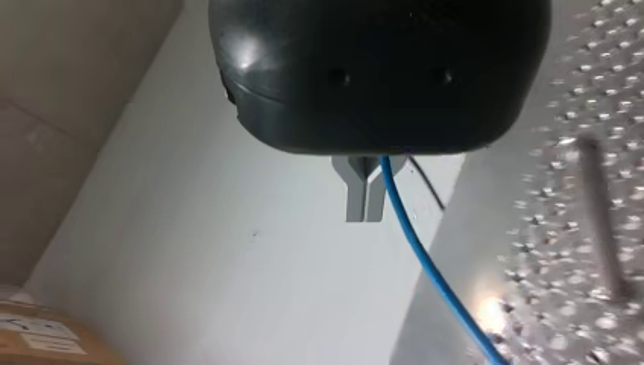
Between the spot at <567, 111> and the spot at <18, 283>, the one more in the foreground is the spot at <567, 111>.
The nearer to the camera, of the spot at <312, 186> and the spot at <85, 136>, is the spot at <312, 186>.
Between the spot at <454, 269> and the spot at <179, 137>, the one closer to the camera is the spot at <454, 269>.
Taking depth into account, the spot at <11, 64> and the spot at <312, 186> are 1.34 metres apart.
